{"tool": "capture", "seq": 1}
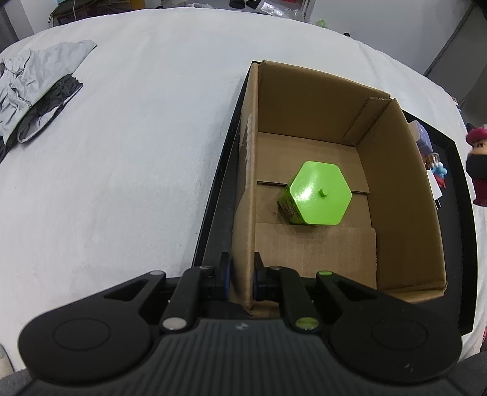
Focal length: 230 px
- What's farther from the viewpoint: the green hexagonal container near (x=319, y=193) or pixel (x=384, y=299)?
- The green hexagonal container near (x=319, y=193)
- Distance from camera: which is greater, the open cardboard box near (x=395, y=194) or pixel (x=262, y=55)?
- Pixel (x=262, y=55)
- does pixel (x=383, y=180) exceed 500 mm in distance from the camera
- No
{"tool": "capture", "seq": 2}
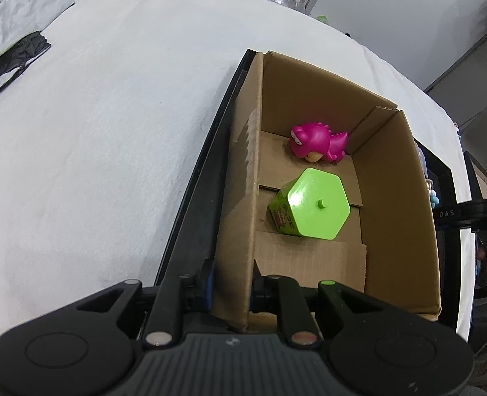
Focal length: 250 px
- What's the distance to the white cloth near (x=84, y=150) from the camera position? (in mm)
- 212 mm
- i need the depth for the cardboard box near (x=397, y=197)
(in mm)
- 198 mm
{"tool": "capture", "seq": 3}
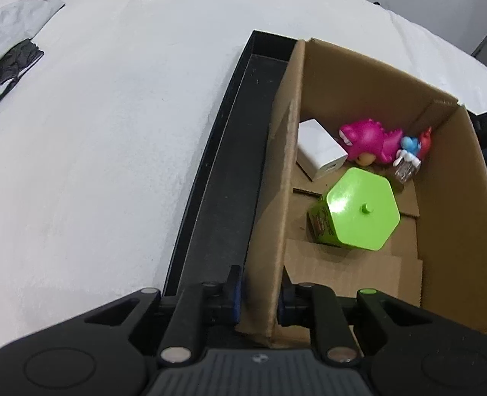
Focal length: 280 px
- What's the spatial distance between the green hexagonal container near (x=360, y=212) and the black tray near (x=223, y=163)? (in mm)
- 123 mm
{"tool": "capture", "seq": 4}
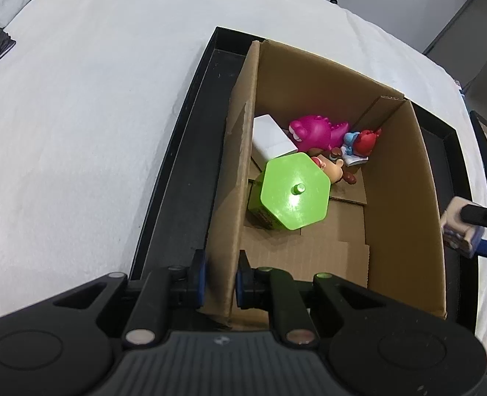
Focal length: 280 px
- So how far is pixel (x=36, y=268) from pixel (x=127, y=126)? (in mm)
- 159 mm
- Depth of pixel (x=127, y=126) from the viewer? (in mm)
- 245 mm
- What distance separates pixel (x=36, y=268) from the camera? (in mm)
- 177 mm
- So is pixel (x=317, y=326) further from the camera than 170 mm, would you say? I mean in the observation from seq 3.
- No
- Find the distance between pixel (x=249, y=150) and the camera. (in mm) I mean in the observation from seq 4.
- 149 mm
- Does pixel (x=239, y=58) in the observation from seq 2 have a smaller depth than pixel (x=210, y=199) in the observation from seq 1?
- No
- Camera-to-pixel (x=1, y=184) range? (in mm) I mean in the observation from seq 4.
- 189 mm
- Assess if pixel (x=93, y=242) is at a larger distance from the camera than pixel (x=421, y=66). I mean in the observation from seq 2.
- No
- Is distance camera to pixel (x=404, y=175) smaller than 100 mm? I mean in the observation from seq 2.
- No
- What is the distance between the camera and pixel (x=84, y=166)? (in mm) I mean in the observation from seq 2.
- 207 mm
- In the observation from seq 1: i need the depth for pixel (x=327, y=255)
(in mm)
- 205 mm
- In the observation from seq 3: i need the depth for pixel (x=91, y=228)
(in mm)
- 210 mm
